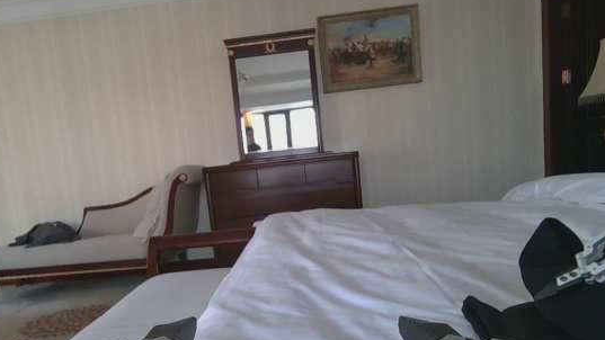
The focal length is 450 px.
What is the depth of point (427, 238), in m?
1.069
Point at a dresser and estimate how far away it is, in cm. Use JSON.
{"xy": [246, 189], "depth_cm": 335.8}
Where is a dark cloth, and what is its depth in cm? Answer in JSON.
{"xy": [49, 232], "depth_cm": 359.5}
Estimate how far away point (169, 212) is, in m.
3.121
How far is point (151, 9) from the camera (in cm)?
367.8
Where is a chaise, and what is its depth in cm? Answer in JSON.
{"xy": [123, 255], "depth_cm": 321.2}
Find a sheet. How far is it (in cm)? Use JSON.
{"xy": [321, 285], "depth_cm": 76.5}
